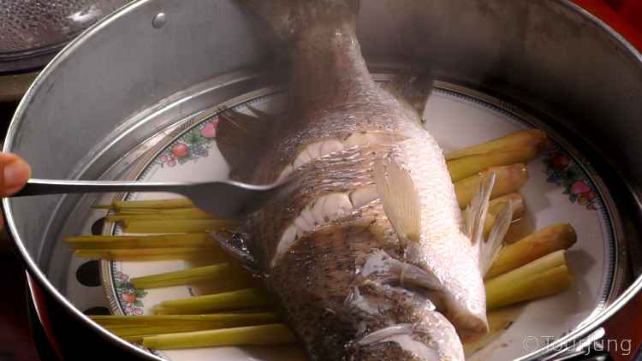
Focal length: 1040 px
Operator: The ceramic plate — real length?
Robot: 0.293 meters
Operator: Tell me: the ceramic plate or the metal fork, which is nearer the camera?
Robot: The metal fork
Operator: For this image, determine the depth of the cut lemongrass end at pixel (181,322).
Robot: 0.549 meters
